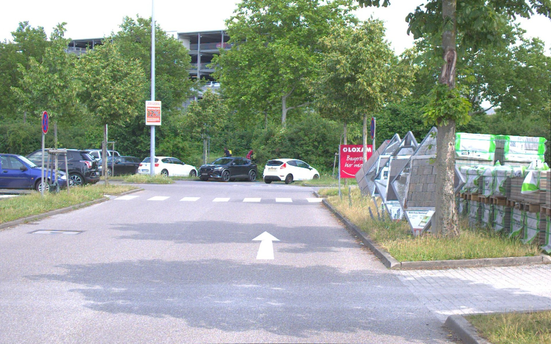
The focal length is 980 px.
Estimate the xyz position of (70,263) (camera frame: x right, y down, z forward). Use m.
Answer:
(-2.70, 1.26, 13.05)

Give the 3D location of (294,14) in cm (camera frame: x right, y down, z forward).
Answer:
(155, -1143, 7349)

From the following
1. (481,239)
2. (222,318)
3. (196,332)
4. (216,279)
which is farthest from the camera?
(481,239)

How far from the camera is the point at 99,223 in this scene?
2019 cm

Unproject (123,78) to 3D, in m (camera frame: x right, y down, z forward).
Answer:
(-5.49, -3.27, 35.98)

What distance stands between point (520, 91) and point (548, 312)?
59034 millimetres

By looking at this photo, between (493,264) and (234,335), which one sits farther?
(493,264)

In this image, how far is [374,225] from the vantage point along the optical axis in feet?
58.6

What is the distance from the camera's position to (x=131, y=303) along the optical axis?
9873mm

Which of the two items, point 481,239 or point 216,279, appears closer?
point 216,279

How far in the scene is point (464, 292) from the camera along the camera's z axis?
1074 centimetres

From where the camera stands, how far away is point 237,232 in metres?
18.4

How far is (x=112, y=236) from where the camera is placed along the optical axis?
682 inches

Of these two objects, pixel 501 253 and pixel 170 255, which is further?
pixel 170 255

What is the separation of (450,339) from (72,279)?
17.0ft

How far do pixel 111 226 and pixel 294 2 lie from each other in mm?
57277

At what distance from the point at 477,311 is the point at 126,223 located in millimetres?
11964

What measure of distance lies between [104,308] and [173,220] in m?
11.9

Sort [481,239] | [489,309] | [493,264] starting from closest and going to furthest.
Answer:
[489,309], [493,264], [481,239]

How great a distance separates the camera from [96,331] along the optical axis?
325 inches

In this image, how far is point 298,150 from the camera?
216 ft

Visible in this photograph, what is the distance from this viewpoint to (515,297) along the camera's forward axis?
10342mm

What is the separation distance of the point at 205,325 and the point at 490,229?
8.82m
